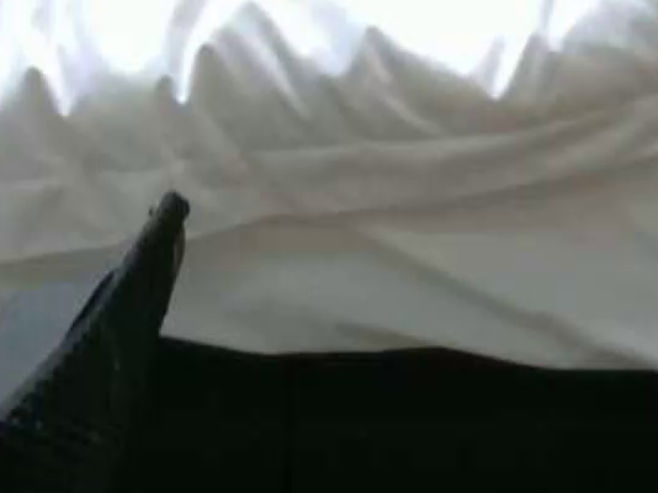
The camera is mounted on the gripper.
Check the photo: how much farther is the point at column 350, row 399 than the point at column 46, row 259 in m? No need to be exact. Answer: 0.06 m
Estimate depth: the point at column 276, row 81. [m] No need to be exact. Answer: 0.35 m
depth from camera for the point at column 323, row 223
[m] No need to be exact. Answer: 0.39 m
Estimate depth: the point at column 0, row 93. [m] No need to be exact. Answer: 0.35 m
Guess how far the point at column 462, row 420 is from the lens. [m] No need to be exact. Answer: 0.45 m
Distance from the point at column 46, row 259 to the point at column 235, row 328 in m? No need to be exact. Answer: 0.12 m
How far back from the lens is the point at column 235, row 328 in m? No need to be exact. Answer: 0.41 m
